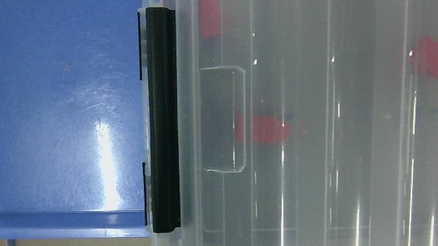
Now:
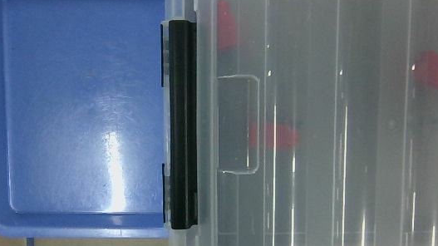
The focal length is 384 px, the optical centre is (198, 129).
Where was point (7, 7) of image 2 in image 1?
out of view
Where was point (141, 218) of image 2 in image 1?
[127, 216]
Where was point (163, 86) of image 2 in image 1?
[141, 79]
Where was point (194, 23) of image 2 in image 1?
[172, 10]
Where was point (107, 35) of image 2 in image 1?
[86, 24]
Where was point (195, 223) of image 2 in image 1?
[178, 225]
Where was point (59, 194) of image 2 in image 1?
[40, 193]
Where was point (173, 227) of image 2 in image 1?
[155, 230]
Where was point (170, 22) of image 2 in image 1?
[147, 9]
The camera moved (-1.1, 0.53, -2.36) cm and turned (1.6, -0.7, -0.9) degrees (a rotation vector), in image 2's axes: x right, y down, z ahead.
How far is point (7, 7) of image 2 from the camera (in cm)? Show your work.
In image 1: out of view, so can't triangulate
Depth ≈ 48.8 cm
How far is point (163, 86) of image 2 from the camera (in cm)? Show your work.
In image 1: (141, 79)
Lens distortion: small
Without the rotation = (141, 79) rotated by (-1.6, 0.7, 0.9) degrees = (147, 89)
Parallax in x = 147 − 163 = -16 px
Pixels from centre = 147 − 198 = -51 px
Depth = (focal length × move right − pixels from centre × move ahead) / parallax = (384 × (-1.1) − (-51) × (-2.36)) / (-16) = (-422.4 − 120.36) / (-16) = -542.76 / (-16) = 33.9 cm
